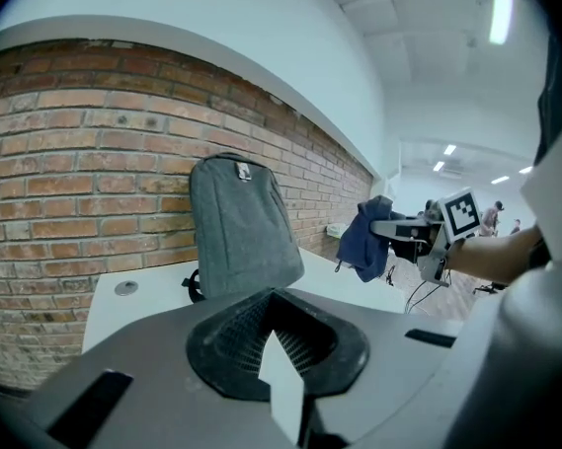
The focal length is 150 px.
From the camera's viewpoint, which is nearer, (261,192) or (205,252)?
(205,252)

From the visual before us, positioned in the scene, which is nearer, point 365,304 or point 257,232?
point 257,232

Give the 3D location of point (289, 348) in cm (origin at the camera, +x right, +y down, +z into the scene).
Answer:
(0.8, 9.0, 9.1)

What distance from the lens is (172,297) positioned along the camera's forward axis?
296 mm

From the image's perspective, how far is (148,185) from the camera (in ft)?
1.057

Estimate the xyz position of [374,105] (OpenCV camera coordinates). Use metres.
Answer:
(1.053, -1.289, 1.207)

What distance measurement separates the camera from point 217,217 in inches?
12.01

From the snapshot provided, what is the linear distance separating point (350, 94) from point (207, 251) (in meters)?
1.208

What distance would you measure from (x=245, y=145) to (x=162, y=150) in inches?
11.53

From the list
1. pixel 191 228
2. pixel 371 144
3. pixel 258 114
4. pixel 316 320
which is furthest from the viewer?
pixel 371 144

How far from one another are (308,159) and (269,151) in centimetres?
30.0

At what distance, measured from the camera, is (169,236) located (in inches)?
15.71

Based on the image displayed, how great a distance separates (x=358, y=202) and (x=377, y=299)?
4.863ft

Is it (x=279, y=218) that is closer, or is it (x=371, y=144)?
(x=279, y=218)

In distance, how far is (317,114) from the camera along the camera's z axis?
1.960 feet

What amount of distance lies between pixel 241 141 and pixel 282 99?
0.869 feet

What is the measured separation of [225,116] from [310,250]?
94.1cm

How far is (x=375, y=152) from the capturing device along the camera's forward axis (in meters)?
1.396

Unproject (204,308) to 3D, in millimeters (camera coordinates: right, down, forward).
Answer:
(-44, 50, 76)

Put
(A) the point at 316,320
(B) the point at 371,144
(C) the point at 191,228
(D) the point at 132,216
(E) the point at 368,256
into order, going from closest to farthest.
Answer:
(A) the point at 316,320 → (E) the point at 368,256 → (D) the point at 132,216 → (C) the point at 191,228 → (B) the point at 371,144

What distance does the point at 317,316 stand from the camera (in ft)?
0.239

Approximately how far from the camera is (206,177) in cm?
34.7

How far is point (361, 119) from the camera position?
0.955 meters
